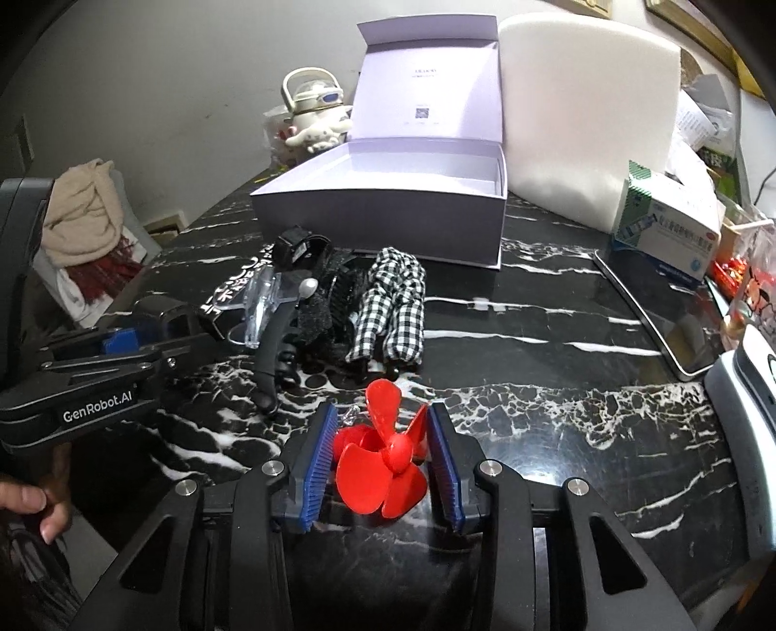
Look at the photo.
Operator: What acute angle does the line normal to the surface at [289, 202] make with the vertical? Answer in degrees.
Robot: about 89 deg
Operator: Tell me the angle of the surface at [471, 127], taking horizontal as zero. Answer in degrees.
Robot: about 54 deg
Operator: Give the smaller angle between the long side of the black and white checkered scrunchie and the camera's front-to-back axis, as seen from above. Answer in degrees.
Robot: about 15 deg
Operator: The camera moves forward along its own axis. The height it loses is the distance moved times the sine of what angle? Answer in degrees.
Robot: about 43 deg
